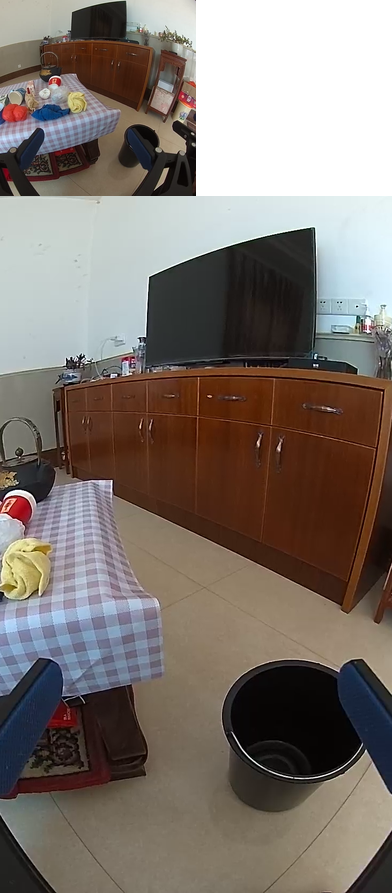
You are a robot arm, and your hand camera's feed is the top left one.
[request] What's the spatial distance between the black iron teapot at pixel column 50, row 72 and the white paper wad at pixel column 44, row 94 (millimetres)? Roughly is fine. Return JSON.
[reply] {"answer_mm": 198}
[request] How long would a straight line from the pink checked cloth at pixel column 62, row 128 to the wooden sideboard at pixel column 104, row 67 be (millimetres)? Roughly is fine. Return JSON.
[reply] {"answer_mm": 1113}
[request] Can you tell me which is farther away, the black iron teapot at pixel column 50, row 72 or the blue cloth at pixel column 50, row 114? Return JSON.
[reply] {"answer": "black iron teapot"}
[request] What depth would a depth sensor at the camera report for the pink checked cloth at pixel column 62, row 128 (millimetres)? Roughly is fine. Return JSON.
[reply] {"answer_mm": 279}
